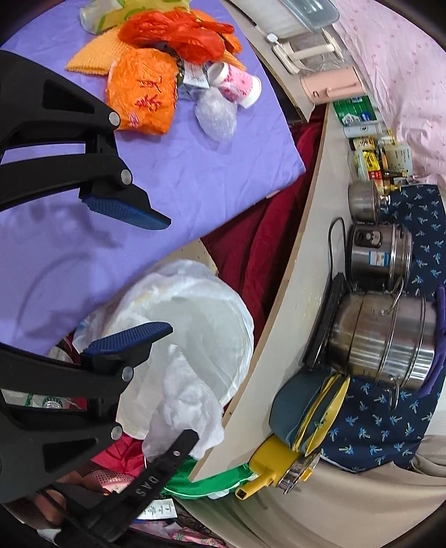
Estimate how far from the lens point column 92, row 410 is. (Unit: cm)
6.0
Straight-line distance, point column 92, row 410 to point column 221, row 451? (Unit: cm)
42.2
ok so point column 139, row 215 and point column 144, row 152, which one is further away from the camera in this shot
point column 144, row 152
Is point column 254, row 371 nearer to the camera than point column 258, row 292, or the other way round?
point column 254, row 371
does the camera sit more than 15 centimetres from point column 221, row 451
yes
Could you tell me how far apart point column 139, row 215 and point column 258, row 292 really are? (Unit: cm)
42.5
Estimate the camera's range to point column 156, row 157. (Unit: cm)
22.1
